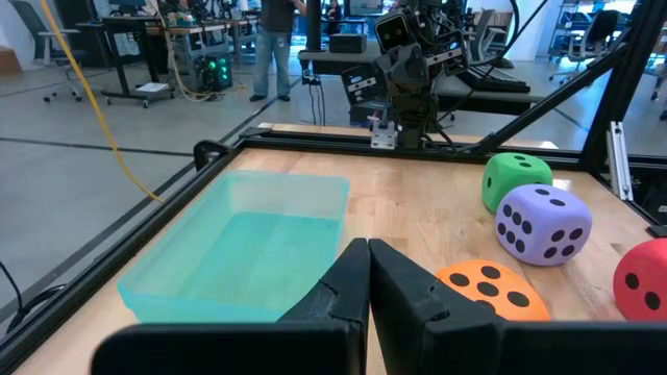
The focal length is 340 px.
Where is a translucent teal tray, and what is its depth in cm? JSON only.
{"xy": [240, 259], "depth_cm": 42.1}
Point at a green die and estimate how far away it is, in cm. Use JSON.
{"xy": [515, 170], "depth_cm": 48.2}
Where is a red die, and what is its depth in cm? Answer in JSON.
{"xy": [640, 275], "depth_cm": 33.0}
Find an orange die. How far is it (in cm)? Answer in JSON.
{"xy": [480, 279], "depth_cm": 28.6}
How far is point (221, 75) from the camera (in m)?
4.344
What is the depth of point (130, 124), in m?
3.292
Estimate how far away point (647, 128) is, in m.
3.185
